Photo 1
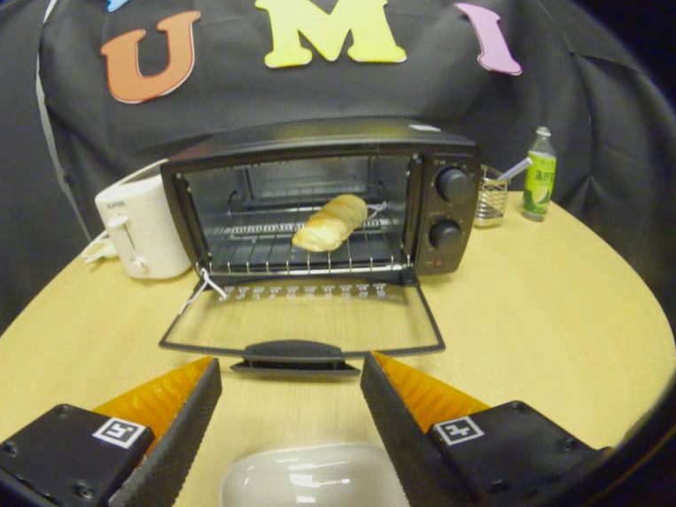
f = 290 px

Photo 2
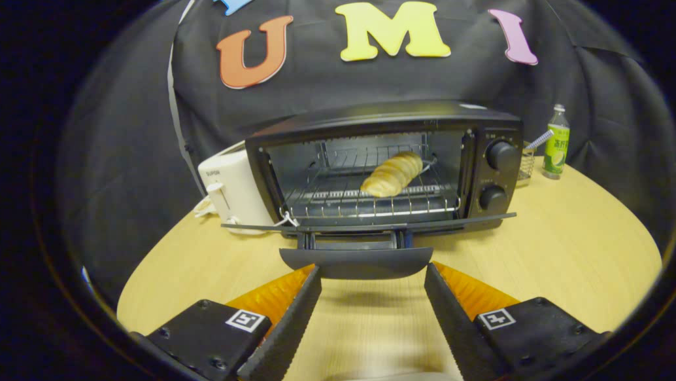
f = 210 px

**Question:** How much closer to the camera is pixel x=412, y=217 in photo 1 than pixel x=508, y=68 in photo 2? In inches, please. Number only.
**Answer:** 4.6

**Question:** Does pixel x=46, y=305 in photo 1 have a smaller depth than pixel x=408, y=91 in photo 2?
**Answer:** yes

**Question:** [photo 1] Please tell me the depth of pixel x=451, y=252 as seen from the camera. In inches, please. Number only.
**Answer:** 11.8

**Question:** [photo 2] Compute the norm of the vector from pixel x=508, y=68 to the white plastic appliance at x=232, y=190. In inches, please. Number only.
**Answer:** 33.0

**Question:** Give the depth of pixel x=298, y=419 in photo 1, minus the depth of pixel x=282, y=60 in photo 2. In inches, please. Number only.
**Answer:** -13.1

